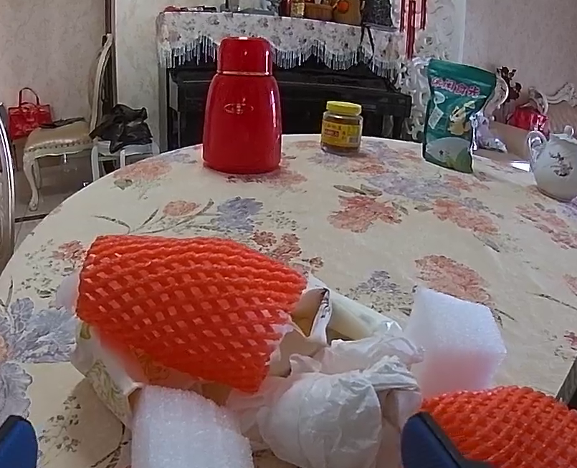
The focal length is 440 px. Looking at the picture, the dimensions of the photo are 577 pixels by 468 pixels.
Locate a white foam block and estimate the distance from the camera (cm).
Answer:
(455, 341), 24.7 cm

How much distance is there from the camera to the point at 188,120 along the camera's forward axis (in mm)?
2324

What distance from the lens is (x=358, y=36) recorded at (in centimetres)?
265.2

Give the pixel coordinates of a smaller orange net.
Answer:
(523, 449)

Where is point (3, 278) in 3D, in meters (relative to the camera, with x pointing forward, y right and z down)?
(0.374, -0.283, 0.037)

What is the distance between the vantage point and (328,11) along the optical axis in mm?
2581

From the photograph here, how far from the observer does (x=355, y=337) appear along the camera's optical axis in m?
0.32

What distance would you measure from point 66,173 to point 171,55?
129.5cm

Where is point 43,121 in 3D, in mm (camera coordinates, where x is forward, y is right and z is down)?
(3294, -2040, -1040)

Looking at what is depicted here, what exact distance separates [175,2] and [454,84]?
2.15 meters

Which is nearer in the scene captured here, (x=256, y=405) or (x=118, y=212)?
(x=256, y=405)

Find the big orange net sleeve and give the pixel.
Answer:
(186,313)

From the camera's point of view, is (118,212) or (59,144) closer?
(118,212)

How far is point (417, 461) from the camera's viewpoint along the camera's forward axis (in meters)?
0.10

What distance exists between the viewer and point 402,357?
22.5cm

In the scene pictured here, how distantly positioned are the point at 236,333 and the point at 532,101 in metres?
4.40

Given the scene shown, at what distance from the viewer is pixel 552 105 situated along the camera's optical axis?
3811mm

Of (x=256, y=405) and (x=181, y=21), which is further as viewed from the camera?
(x=181, y=21)

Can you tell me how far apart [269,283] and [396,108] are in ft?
9.15

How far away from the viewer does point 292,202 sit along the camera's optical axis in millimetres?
626
